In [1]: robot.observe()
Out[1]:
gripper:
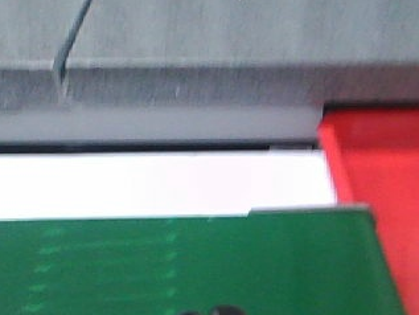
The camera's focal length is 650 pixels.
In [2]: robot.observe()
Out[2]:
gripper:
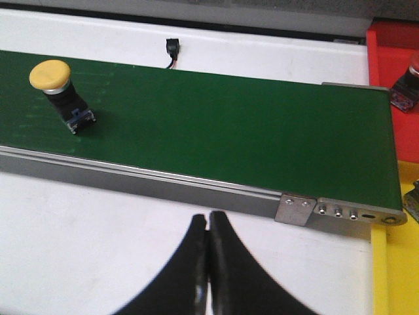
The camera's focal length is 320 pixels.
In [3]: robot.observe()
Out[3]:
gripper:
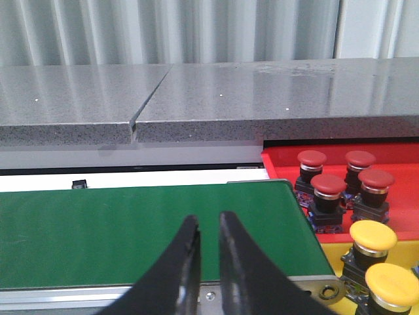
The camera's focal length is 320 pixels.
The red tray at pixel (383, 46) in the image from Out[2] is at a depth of 50.9 cm.
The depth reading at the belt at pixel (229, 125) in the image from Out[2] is 35.8 cm.
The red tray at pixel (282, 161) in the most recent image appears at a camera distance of 56.4 cm.
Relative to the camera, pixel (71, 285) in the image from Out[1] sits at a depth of 35.7 cm.
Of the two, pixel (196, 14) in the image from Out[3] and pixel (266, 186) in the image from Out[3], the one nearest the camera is pixel (266, 186) in the image from Out[3].
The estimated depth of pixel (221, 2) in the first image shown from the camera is 64.2 cm.
